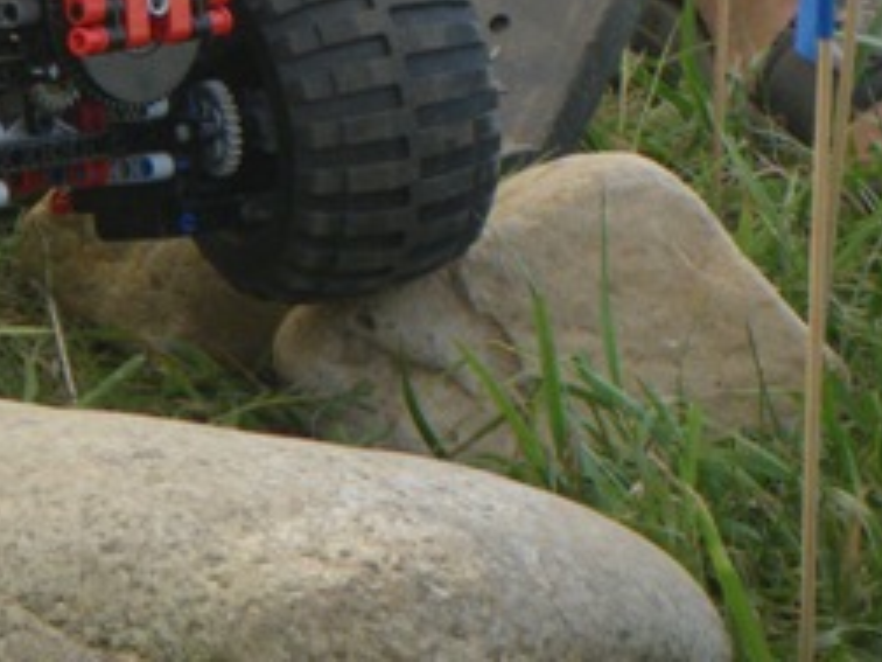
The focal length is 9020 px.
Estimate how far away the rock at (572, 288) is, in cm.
243.0
